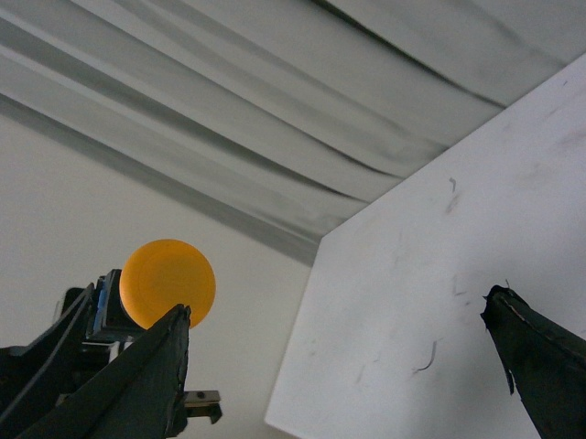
the depth at pixel (294, 312), in centimetres?
=> 93.0
How far back from the lens is the cap at (167, 283), in centimetres?
=> 14.5
Tell me the distance from the camera to pixel (532, 355). (in centimetres)
=> 8.2
Would you say pixel (166, 355) or pixel (526, 246) is farther from the camera?
=> pixel (526, 246)
